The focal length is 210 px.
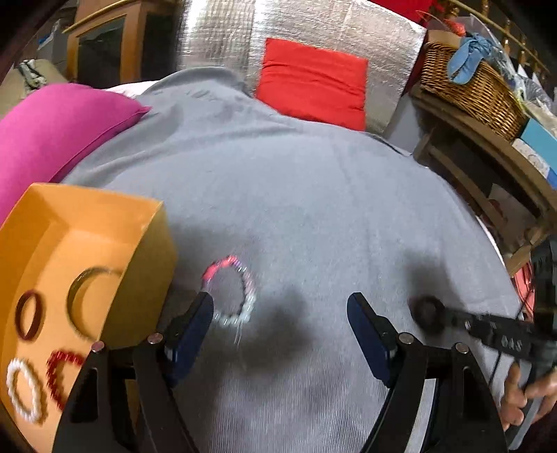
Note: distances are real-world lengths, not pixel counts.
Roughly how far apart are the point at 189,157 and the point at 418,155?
1094mm

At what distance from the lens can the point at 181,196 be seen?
21.8 centimetres

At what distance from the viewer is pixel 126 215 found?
13.0 centimetres

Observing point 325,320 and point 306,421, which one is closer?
point 306,421

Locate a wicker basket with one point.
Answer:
(470, 87)

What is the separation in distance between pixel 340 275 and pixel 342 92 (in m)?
0.700

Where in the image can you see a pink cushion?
(52, 136)

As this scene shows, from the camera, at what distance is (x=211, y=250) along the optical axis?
0.182 meters

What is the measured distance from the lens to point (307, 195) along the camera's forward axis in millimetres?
256

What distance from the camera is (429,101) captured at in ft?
1.825

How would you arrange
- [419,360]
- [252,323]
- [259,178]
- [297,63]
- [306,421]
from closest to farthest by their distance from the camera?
[419,360] < [306,421] < [252,323] < [259,178] < [297,63]

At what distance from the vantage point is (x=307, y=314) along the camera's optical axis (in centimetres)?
15.8

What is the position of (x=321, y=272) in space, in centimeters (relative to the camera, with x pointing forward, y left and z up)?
(18.5, -3.9, -3.0)

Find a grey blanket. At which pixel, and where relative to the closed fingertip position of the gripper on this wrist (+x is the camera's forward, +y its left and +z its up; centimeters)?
(279,195), offset (11.6, -0.2, 8.5)

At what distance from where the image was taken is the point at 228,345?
133 mm

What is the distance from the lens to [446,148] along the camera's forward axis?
0.772 meters

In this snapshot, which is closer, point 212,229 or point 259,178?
point 212,229

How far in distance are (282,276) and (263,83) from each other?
68.4 centimetres

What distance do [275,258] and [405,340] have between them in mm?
133

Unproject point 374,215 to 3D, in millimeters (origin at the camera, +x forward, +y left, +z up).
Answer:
(258, -126, 31)
